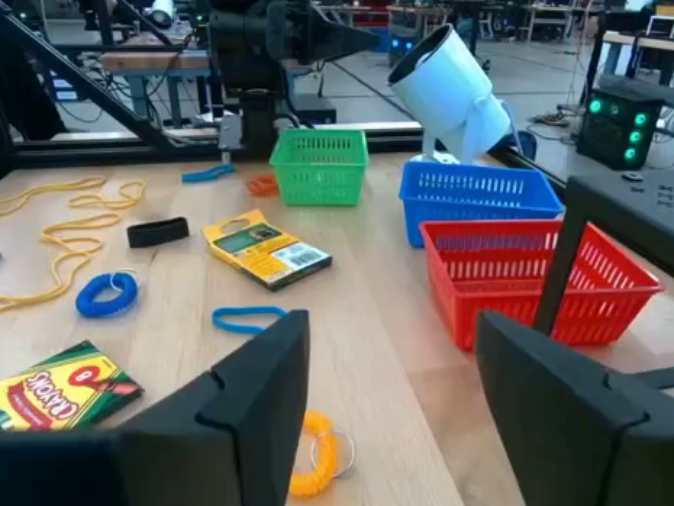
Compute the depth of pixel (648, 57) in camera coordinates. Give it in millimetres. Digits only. 3183
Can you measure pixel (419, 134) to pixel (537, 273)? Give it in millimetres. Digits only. 435
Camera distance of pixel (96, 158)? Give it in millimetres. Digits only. 687
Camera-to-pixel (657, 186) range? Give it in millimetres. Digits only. 215
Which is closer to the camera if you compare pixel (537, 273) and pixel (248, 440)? pixel (248, 440)
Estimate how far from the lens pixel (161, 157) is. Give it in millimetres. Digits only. 702
